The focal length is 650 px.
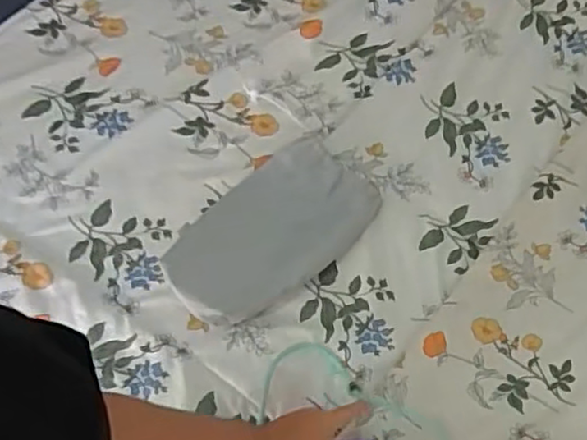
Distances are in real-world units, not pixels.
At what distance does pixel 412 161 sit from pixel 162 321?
41.8cm

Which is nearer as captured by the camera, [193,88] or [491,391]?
[491,391]

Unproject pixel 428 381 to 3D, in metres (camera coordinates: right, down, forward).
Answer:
(0.174, 0.209, 0.808)

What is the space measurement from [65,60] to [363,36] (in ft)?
1.460

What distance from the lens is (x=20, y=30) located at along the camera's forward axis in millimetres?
1128

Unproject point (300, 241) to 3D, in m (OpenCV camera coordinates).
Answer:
(0.013, 0.032, 0.886)

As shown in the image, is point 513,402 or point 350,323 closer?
point 513,402

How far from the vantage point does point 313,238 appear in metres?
0.886

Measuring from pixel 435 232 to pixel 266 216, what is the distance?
0.777 ft

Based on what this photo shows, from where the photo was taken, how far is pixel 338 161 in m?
0.979

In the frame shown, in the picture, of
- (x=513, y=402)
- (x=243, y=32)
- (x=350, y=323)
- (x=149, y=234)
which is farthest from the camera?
(x=243, y=32)

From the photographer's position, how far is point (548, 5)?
40.68 inches

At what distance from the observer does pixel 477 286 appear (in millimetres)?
857

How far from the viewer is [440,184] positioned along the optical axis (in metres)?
0.943

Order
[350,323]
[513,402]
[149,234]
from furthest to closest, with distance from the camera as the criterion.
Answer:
[149,234], [350,323], [513,402]

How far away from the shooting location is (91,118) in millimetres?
1044

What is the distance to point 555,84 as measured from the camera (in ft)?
3.204

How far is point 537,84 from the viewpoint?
3.205 ft

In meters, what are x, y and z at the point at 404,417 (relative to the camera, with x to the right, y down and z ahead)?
(0.141, 0.253, 0.797)

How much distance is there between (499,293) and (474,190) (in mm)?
167

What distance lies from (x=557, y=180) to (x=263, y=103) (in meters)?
0.449

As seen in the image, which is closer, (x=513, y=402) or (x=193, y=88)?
(x=513, y=402)

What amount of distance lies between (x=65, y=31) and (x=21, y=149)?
0.205 meters
